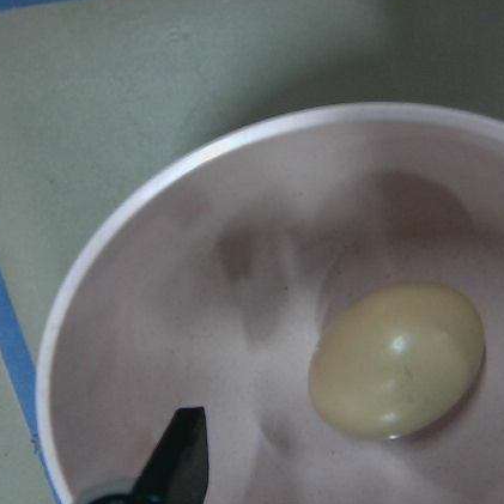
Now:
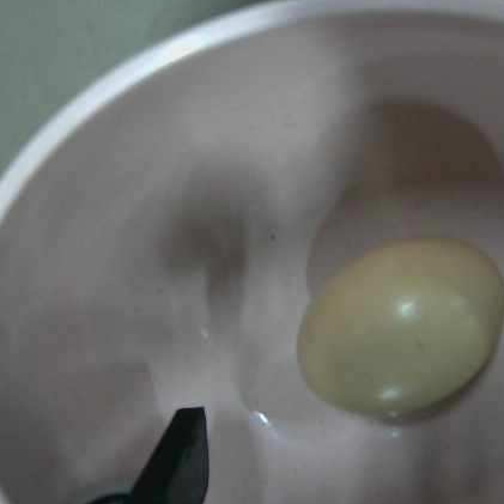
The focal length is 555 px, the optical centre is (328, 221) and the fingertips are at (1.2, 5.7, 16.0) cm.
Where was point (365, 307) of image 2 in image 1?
[364, 343]
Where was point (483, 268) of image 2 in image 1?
[461, 308]
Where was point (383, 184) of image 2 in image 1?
[377, 240]
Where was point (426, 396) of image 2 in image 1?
[418, 419]
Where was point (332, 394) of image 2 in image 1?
[336, 418]
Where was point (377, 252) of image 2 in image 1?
[374, 297]
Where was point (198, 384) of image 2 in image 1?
[224, 417]
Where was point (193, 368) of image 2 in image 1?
[220, 402]
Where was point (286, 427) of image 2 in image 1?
[302, 458]
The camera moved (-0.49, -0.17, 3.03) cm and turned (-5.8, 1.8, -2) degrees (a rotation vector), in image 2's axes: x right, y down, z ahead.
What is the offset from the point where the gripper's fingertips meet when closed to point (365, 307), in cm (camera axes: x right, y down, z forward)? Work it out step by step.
Same point in image 1: (364, 343)
Lens distortion: small
Corrected for the turn = (364, 343) rotated by (5.8, -1.8, 2) degrees = (343, 286)
Parallax in x = 343 − 365 = -22 px
Pixels from centre = 343 − 328 = 15 px
Depth = (focal length × move right − pixels from centre × move ahead) ÷ parallax = (555 × (-0.49) − 15 × 3.03) ÷ (-22) = (-271.95 − 45.45) ÷ (-22) = -317.4 ÷ (-22) = 14.4 cm
Right of the camera = (x − centre x) × depth ÷ focal length = (365 − 328) × 14.4 ÷ 555 = 1.0 cm
Down from the camera = (y − centre y) × depth ÷ focal length = (307 − 221) × 14.4 ÷ 555 = 2.2 cm
Offset = (right, down, depth) − fingertips = (1.0, 2.2, 14.4) − (1.2, 5.7, 16.0) = (-0.2, -3.5, -1.6) cm
Between the fingers? no
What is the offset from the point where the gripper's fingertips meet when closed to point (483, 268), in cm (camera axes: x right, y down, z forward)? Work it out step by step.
Same point in image 1: (461, 308)
Lens distortion: small
Corrected for the turn = (461, 308) rotated by (5.8, -1.8, 2) degrees = (439, 255)
Parallax in x = 439 − 483 = -44 px
Pixels from centre = 439 − 328 = 111 px
Depth = (focal length × move right − pixels from centre × move ahead) ÷ parallax = (555 × (-0.49) − 111 × 3.03) ÷ (-44) = (-271.95 − 336.33) ÷ (-44) = -608.28 ÷ (-44) = 13.8 cm
Right of the camera = (x − centre x) × depth ÷ focal length = (483 − 328) × 13.8 ÷ 555 = 3.9 cm
Down from the camera = (y − centre y) × depth ÷ focal length = (268 − 221) × 13.8 ÷ 555 = 1.2 cm
Offset = (right, down, depth) − fingertips = (3.9, 1.2, 13.8) − (1.2, 5.7, 16.0) = (2.7, -4.5, -2.2) cm
Between the fingers? no
